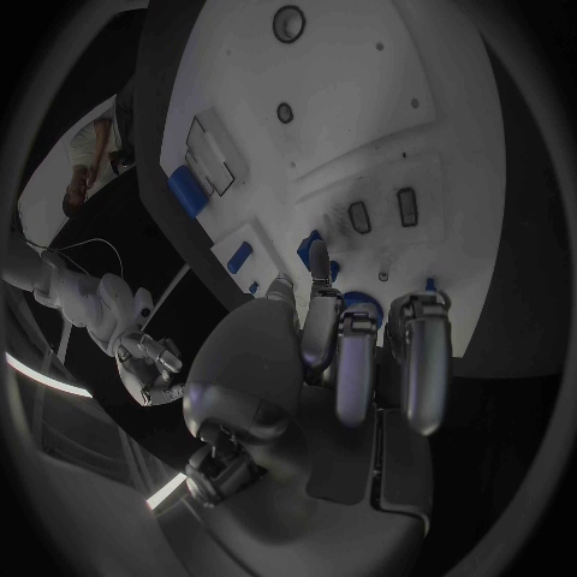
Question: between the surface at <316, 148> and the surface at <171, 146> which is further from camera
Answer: surface at <171, 146>

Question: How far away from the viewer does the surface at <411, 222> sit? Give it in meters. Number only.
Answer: 0.095

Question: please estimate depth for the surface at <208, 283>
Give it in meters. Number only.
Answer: 0.533

